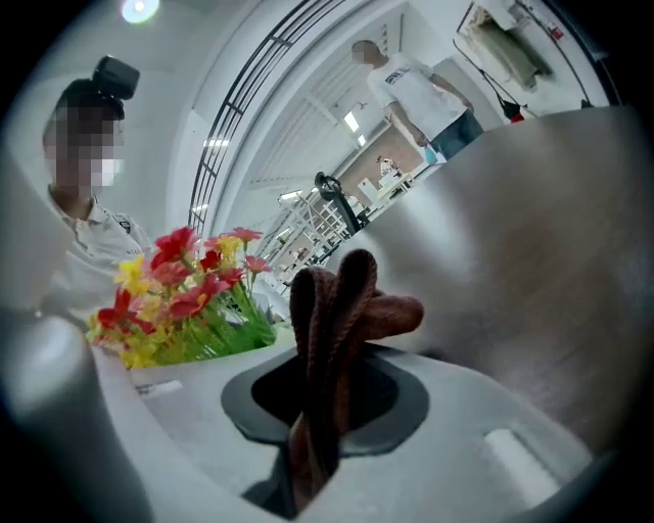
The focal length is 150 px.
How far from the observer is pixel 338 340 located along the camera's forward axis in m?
0.080

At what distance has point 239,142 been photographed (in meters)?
1.765

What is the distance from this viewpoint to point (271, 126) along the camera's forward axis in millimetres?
1592

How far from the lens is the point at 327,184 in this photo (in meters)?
0.913

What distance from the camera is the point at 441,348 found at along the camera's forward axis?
9.4 cm

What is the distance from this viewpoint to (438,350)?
0.095 metres

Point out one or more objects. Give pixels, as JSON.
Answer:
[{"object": "cloth", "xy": [331, 307]}, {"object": "flowers", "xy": [185, 291]}]
